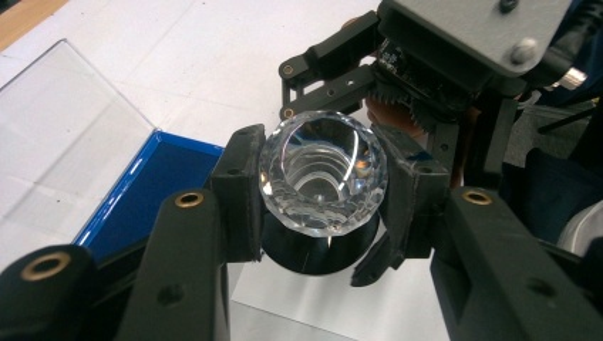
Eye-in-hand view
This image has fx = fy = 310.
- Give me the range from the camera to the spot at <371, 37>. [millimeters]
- 152 mm
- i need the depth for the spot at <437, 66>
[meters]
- 0.128 m
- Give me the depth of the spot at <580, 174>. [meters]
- 0.304 m
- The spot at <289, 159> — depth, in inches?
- 3.9 in
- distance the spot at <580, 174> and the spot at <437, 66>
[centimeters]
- 28.8 cm
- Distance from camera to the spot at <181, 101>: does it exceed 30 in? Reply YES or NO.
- NO
